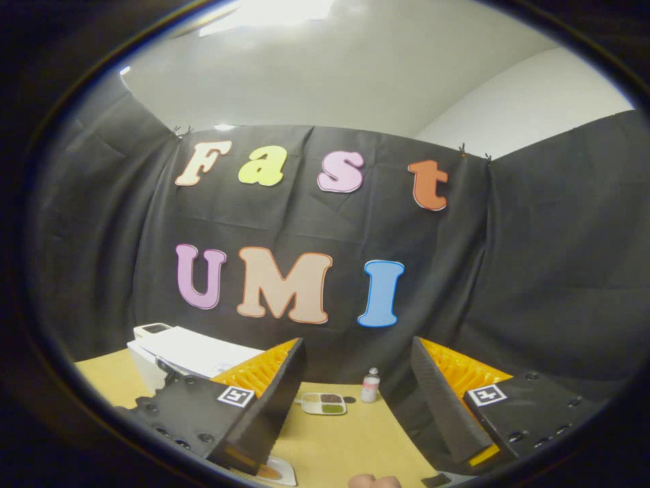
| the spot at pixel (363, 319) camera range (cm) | 85.4 |
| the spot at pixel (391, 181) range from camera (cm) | 92.3 |
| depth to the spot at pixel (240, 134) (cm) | 95.4 |
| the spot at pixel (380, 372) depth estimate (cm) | 80.5 |
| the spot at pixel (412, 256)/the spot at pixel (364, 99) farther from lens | spot at pixel (364, 99) |
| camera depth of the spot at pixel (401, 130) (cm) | 197.9 |
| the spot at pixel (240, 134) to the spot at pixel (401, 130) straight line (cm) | 180.4 |
